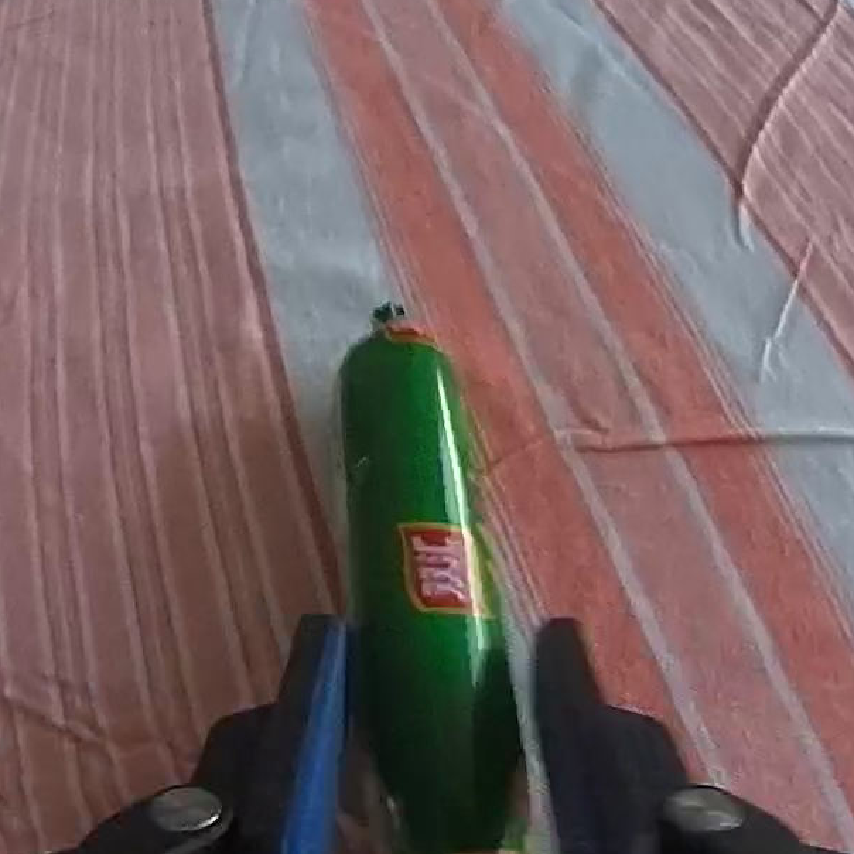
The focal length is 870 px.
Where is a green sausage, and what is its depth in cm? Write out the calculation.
Pixel: (433, 692)
Endpoints: (352, 625), (499, 602)
Size in pixels = sqrt((499 - 352)^2 + (625 - 602)^2) = 149 px
True size ≈ 2.0 cm
Distance = focal length * true size / size in pixels = 870 * 2.0 / 149 = 11.7 cm
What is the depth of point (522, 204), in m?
0.185
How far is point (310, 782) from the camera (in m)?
0.085
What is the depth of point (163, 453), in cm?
15.7
